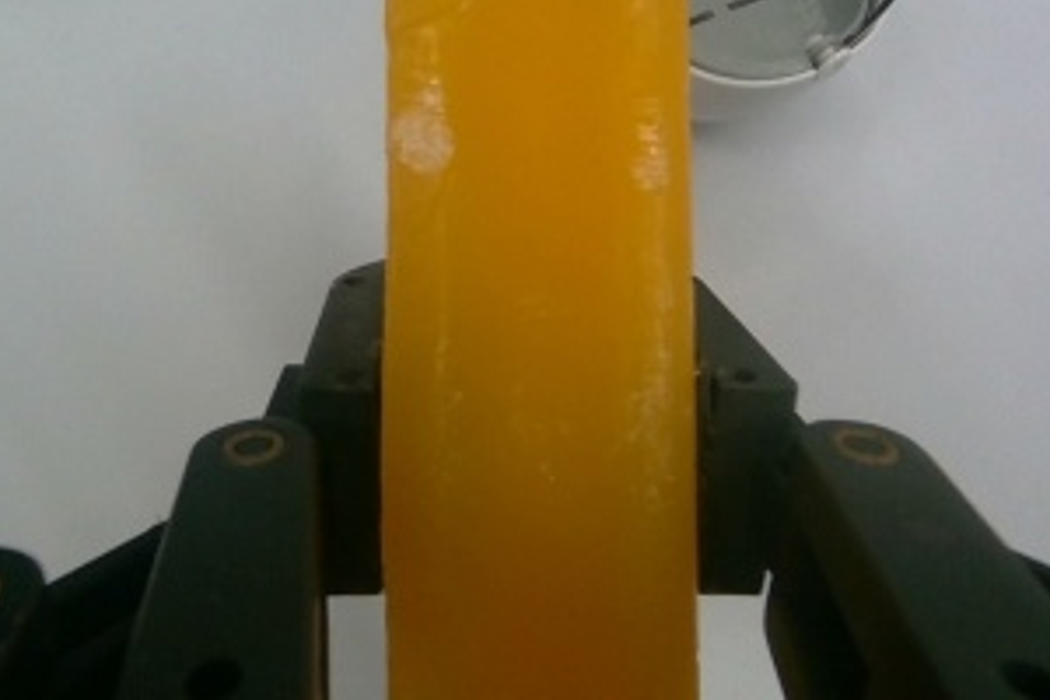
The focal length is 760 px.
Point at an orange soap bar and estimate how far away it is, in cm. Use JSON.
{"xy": [537, 365], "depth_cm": 7.0}
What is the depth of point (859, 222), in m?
0.23
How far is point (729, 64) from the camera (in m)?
0.19
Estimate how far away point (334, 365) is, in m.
0.08
